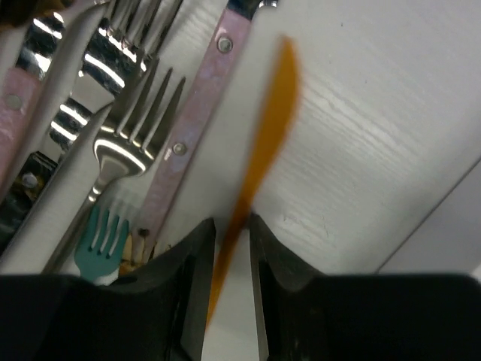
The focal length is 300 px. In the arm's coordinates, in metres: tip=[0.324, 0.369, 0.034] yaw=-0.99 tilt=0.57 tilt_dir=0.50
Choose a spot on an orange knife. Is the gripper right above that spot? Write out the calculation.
Orange knife: at (278, 116)
Where the gripper would land: (231, 220)
Gap right in the picture ~ 0.023 m
Gap up in the picture ~ 0.051 m
Picture right, in the arm's axes = (cos(yaw), sin(yaw)) = (cos(-0.99), sin(-0.99)) = (0.549, -0.836)
Picture up, in the arm's axes = (-sin(yaw), cos(yaw)) = (0.836, 0.549)
Move = gap right * picture right + gap up * picture up = 0.023 * (0.549, -0.836) + 0.051 * (0.836, 0.549) = (0.055, 0.009) m
New position = tip + move = (0.324, 0.369) + (0.055, 0.009) = (0.379, 0.378) m
Length of the move = sqrt(0.055**2 + 0.009**2) = 0.056 m
Lined up (within 0.02 m)? 0.056 >= 0.02, so no
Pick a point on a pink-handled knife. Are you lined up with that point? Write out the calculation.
Pink-handled knife: at (231, 33)
Where the gripper would land: (231, 220)
Gap right in the picture ~ 0.003 m
Gap up in the picture ~ 0.084 m
Picture right, in the arm's axes = (cos(yaw), sin(yaw)) = (cos(-0.99), sin(-0.99)) = (0.549, -0.836)
Picture up, in the arm's axes = (-sin(yaw), cos(yaw)) = (0.836, 0.549)
Move = gap right * picture right + gap up * picture up = 0.003 * (0.549, -0.836) + 0.084 * (0.836, 0.549) = (0.072, 0.044) m
New position = tip + move = (0.324, 0.369) + (0.072, 0.044) = (0.396, 0.413) m
Length of the move = sqrt(0.072**2 + 0.044**2) = 0.084 m
Lined up (within 0.02 m)? 0.084 >= 0.02, so no
